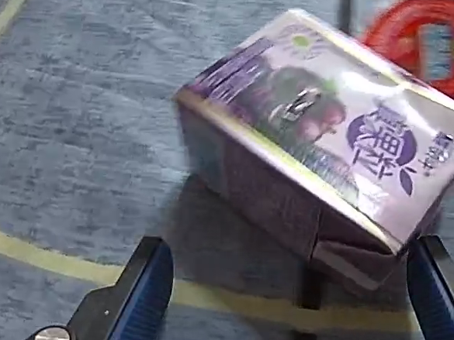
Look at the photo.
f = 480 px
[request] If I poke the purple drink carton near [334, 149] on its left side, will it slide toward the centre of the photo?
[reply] no
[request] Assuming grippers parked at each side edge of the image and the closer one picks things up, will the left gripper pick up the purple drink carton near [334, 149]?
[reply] no
